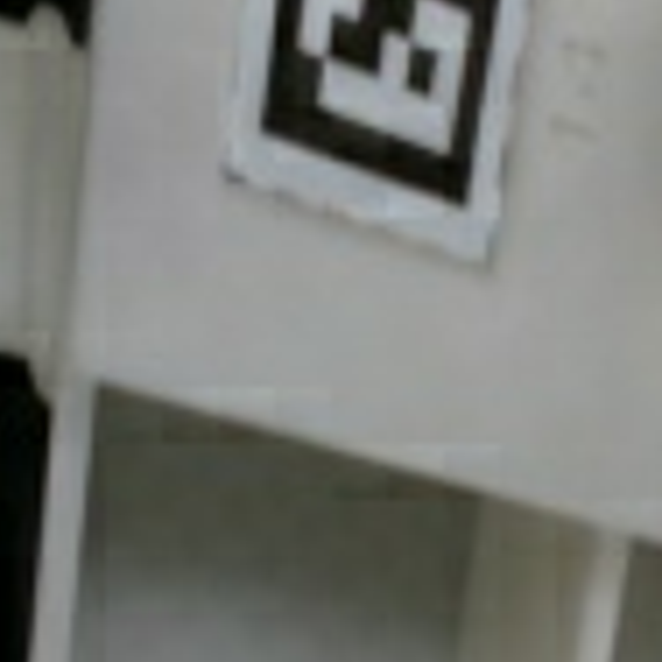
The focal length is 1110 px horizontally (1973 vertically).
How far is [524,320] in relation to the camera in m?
0.107

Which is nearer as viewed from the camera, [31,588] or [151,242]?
[151,242]

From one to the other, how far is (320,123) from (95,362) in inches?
0.94

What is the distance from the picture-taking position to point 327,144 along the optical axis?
10.1 centimetres

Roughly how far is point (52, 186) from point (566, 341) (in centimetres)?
5.5

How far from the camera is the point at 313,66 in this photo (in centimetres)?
10.0

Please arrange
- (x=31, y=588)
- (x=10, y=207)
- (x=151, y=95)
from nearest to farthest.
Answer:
(x=151, y=95) < (x=10, y=207) < (x=31, y=588)

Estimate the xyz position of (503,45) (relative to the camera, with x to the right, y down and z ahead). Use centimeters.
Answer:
(1.6, -1.5, 10.2)

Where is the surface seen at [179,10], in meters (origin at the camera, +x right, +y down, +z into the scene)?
(-0.013, -0.016, 0.098)

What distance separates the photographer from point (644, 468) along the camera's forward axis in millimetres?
111

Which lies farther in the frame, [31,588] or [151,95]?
[31,588]

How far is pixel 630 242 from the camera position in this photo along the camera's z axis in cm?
10.7

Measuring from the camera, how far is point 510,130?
104 mm

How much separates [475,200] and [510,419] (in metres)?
0.013

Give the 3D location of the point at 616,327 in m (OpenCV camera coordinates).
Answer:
(0.028, 0.000, 0.108)

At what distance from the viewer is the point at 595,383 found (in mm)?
109

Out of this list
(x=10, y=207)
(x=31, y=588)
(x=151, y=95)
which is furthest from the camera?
(x=31, y=588)

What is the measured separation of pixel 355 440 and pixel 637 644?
0.086m

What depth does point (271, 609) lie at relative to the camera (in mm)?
166

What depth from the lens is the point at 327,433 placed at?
0.106 m

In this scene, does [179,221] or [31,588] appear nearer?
[179,221]

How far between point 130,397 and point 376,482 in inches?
1.44
